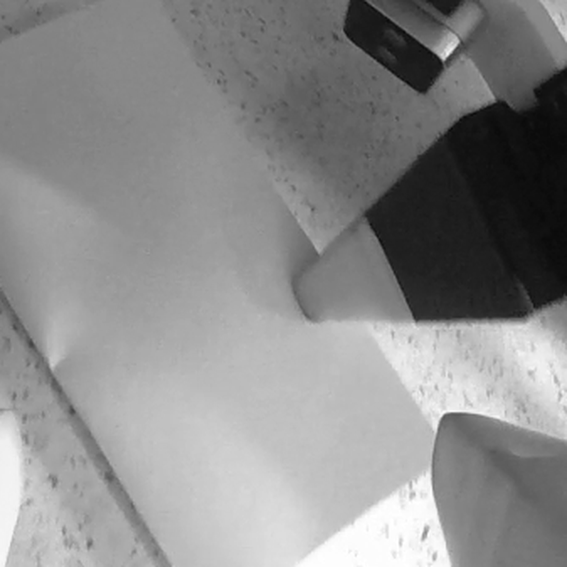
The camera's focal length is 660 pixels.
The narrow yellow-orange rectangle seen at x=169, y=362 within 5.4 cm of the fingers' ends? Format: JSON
{"result": false}
